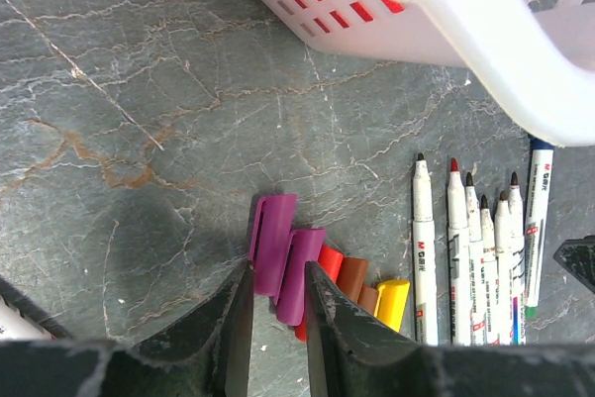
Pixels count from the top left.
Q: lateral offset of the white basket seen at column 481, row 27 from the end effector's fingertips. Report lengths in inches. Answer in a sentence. Compared with the fingertips, the white basket seen at column 481, row 27 sits off to the side by 1.2 in to the right.
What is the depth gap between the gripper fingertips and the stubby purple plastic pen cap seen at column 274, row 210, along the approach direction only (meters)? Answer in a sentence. The stubby purple plastic pen cap seen at column 274, row 210 lies ahead of the gripper tips, along the gripper axis, by 0.018 m.
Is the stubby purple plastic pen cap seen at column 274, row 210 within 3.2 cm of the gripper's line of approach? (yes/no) yes
